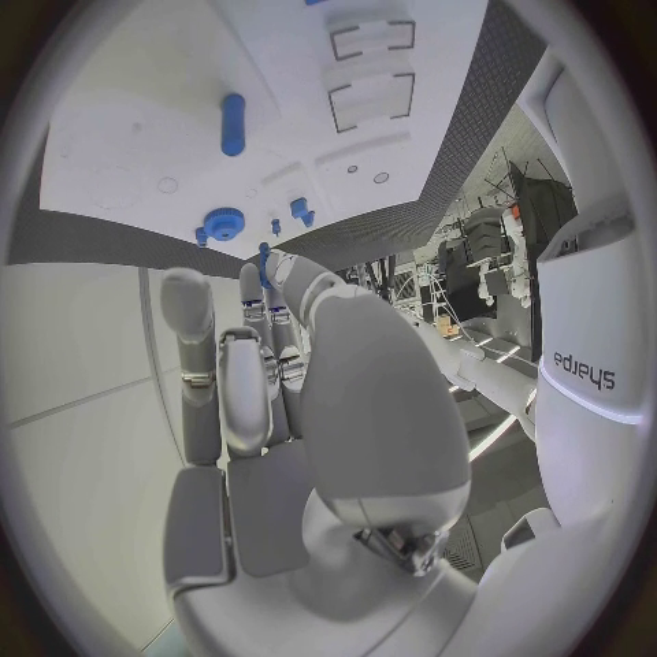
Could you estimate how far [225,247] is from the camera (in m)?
0.313

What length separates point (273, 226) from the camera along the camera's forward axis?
0.850 feet

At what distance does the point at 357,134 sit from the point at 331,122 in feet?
0.105

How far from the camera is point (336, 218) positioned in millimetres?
319

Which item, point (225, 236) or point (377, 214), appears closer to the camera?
point (225, 236)

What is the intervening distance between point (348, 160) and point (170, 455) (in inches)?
47.63

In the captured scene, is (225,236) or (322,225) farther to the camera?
(322,225)

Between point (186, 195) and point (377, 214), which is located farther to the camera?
point (377, 214)

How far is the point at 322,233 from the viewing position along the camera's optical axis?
37.4 cm

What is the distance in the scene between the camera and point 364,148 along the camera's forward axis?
0.167m

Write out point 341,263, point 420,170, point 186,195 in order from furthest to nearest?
point 341,263 > point 420,170 > point 186,195

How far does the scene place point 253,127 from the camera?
12.0 cm

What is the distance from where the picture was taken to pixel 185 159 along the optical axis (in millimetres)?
118

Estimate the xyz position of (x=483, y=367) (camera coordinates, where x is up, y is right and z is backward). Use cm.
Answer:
(-9.4, 46.5, -40.6)

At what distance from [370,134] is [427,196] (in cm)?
21.2

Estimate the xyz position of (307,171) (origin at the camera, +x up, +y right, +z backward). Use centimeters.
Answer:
(15.0, -1.8, -19.2)

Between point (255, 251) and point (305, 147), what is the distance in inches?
9.87

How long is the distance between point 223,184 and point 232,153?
0.348 feet

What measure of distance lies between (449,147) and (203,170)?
303 millimetres

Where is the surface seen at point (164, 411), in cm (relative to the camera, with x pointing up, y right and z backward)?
(-36.2, -84.3, -73.3)

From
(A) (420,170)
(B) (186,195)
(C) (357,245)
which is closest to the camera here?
(B) (186,195)

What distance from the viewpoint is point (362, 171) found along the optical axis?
0.204m

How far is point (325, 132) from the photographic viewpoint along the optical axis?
14.2cm
